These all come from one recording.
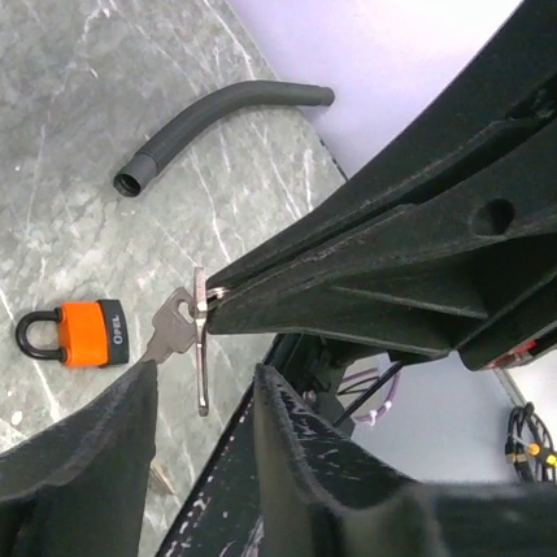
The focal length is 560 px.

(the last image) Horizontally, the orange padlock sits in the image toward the left.
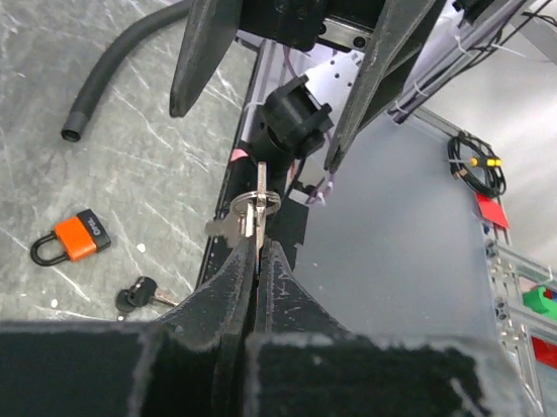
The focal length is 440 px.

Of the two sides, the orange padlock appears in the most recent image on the left.
